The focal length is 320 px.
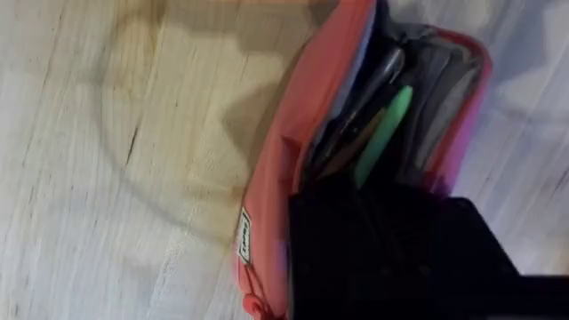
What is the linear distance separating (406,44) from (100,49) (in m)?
0.202

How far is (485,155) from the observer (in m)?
0.258

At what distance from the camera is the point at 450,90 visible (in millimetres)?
171

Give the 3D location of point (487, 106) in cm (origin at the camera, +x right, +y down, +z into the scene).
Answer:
(15.8, -4.4, 24.9)

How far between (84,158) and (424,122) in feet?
0.780

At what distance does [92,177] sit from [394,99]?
22.2 centimetres

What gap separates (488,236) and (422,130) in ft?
0.242

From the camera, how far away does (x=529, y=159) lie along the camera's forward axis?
0.261 metres

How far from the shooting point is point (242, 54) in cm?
22.9

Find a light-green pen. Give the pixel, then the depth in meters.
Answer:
(383, 133), 0.190 meters

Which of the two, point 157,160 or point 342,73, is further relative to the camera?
point 157,160

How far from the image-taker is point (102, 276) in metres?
0.261

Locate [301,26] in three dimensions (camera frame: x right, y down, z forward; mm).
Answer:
(14, -96, 228)

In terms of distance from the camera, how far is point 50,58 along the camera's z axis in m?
0.222

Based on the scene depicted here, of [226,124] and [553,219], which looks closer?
[226,124]

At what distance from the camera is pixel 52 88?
227 millimetres

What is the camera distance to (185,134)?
0.786 feet

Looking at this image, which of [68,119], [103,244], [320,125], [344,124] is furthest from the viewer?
[103,244]
